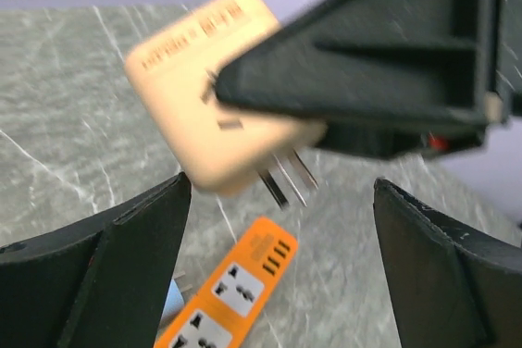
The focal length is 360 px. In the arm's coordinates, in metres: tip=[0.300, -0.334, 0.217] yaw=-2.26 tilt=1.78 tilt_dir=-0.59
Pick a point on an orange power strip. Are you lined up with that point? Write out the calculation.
Orange power strip: pixel (210, 329)
Going straight down, the gripper lands at: (280, 185)
Gap right in the picture ≈ 0.016 m, ignoring height (the point only appears left of the landing spot because of the viewpoint)
Gap up in the picture ≈ 0.016 m, ignoring height (the point only appears below the landing spot because of the viewpoint)
Picture right, in the arm's axes = (cos(yaw), sin(yaw)) = (cos(-2.26), sin(-2.26)) = (-0.636, -0.772)
Picture up, in the arm's axes = (-sin(yaw), cos(yaw)) = (0.772, -0.636)
Move = gap right × picture right + gap up × picture up = 0.016 × (-0.636, -0.772) + 0.016 × (0.772, -0.636) = (0.002, -0.023) m
Goal = tip + move = (0.300, -0.334) + (0.002, -0.023) = (0.302, -0.357) m
Distance to move = √(0.002² + (-0.023)²) = 0.023 m
Lined up (within 0.02 m)? 0.023 ≥ 0.02, so no
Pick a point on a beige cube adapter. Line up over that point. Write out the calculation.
Beige cube adapter: pixel (225, 148)
Going straight down, the gripper lands at: (280, 185)
Gap right in the picture ≈ -0.028 m
Gap up in the picture ≈ -0.019 m, ignoring height (the point only appears above the landing spot because of the viewpoint)
Picture right, in the arm's axes = (cos(yaw), sin(yaw)) = (cos(-2.26), sin(-2.26)) = (-0.636, -0.772)
Picture up, in the arm's axes = (-sin(yaw), cos(yaw)) = (0.772, -0.636)
Move = gap right × picture right + gap up × picture up = -0.028 × (-0.636, -0.772) + (-0.019) × (0.772, -0.636) = (0.003, 0.034) m
Goal = tip + move = (0.300, -0.334) + (0.003, 0.034) = (0.303, -0.300) m
Distance to move = √(0.003² + 0.034²) = 0.034 m
Lined up to begin with (within 0.02 m)? 0.034 ≥ 0.02, so no
